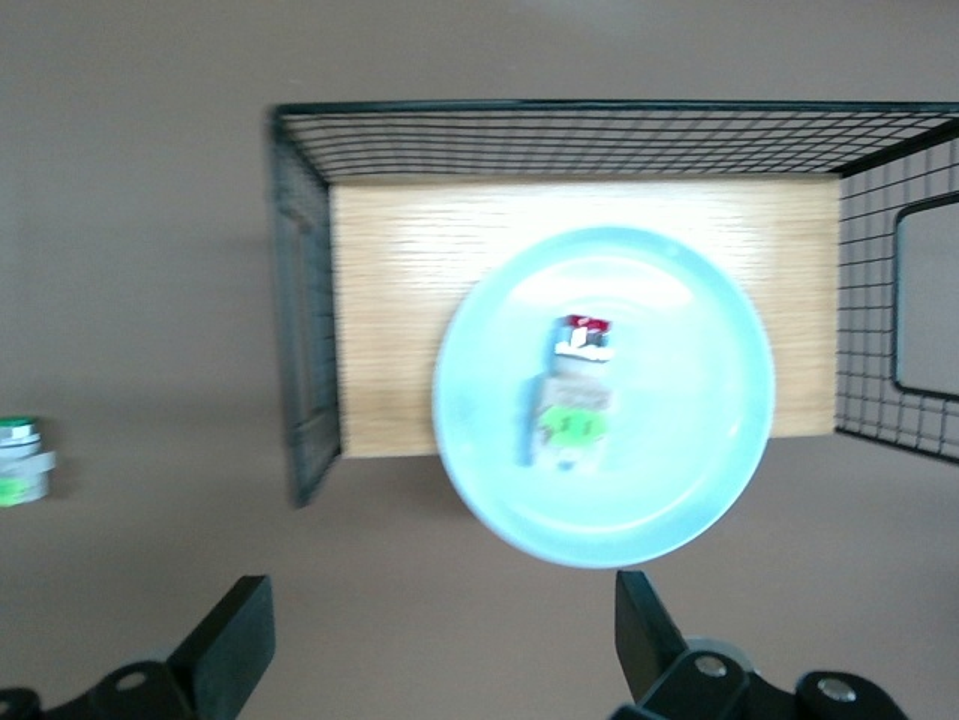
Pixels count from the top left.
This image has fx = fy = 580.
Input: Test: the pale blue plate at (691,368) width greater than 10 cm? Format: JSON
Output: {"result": true}
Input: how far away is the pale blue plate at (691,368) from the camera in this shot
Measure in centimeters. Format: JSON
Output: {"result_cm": 32.8}
